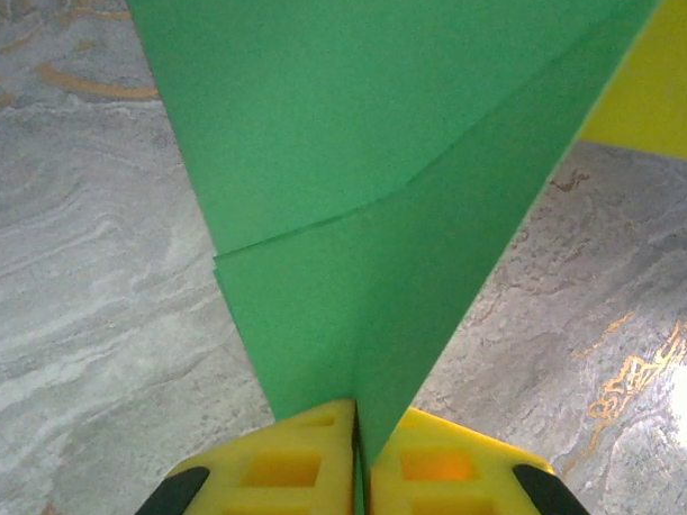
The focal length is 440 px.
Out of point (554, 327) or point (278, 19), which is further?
point (554, 327)

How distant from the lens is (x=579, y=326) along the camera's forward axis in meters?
0.131

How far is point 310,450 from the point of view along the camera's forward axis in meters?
0.070

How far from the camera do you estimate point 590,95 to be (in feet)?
0.200

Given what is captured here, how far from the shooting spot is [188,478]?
2.41 inches

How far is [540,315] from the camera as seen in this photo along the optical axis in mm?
126

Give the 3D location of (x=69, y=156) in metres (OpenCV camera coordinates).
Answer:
(-0.055, -0.020, 0.089)

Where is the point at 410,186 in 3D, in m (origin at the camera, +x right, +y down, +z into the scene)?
(0.016, -0.017, 0.105)

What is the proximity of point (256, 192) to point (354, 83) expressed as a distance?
34 mm

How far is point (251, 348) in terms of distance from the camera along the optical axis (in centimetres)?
9.9

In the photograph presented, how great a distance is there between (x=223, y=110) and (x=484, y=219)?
0.061 metres

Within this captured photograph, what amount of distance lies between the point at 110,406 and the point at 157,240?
0.116 feet

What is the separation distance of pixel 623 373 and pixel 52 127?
16.7 cm

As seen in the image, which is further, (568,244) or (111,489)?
(568,244)

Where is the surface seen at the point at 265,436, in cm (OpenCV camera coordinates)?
(-1.3, 3.0, 7.4)

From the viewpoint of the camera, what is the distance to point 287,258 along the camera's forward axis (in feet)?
0.330

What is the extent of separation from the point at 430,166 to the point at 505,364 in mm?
60

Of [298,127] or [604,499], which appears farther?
[604,499]

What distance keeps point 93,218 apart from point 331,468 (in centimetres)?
6.8

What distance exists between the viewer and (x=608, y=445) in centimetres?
13.5

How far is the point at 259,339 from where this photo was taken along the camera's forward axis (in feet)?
0.325
